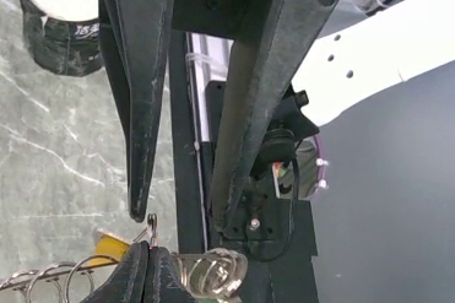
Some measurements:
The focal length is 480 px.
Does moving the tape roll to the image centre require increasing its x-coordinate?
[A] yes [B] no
A

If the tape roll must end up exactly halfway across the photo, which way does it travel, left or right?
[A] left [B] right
B

